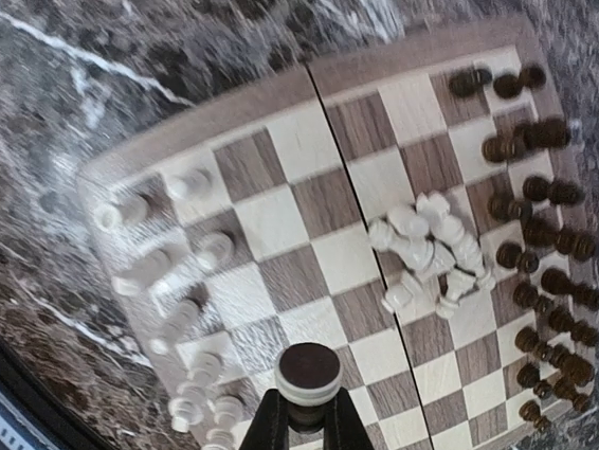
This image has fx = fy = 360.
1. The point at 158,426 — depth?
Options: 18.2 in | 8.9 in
8.9 in
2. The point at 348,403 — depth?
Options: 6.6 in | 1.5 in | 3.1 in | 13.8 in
3.1 in
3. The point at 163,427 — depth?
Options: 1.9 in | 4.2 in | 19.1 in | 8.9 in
8.9 in
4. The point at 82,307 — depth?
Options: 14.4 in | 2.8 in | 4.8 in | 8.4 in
8.4 in
